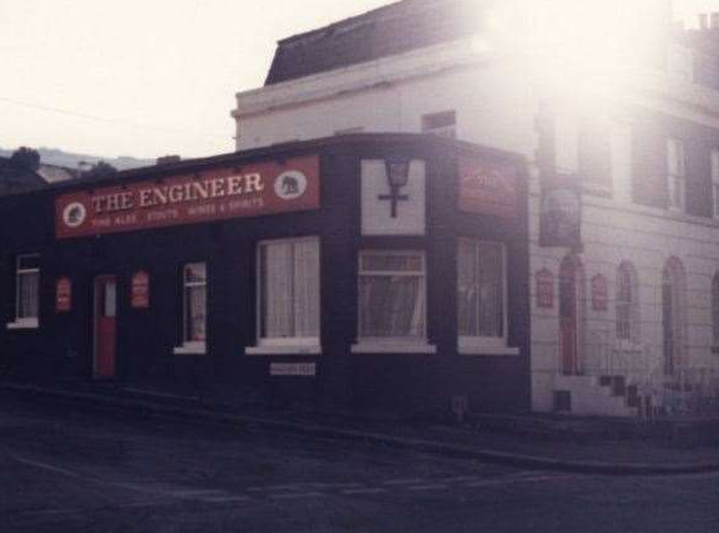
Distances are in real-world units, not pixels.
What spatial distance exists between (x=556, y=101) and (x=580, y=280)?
4.08 meters

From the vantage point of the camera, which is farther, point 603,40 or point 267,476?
point 603,40

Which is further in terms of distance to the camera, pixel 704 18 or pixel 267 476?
pixel 704 18

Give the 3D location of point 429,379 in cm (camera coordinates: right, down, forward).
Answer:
(138, 222, 2426)

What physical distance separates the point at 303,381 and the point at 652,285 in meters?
10.00

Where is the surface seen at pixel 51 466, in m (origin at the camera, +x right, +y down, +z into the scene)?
(-4.01, 2.61, 16.10)

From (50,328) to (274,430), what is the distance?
1030 cm

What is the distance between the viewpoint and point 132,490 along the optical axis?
47.6 ft

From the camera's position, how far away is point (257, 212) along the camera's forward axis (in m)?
26.1

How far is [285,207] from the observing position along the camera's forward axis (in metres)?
25.4

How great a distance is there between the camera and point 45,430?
20.2m

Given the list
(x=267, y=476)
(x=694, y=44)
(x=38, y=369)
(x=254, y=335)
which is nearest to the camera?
(x=267, y=476)

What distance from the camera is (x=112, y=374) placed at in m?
29.4

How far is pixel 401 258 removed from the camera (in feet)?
81.2

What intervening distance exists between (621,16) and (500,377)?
33.7ft

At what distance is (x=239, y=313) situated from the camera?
26300mm

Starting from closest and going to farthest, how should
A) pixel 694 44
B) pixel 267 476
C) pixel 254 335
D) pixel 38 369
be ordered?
pixel 267 476, pixel 254 335, pixel 38 369, pixel 694 44

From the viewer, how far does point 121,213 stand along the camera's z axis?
1149 inches

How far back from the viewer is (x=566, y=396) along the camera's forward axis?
86.2 ft

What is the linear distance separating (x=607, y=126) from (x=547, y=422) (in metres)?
8.89

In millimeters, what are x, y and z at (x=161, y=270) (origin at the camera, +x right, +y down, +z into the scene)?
(-4510, 99, 28093)

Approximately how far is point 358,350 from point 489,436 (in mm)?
3333

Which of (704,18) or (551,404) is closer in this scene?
(551,404)
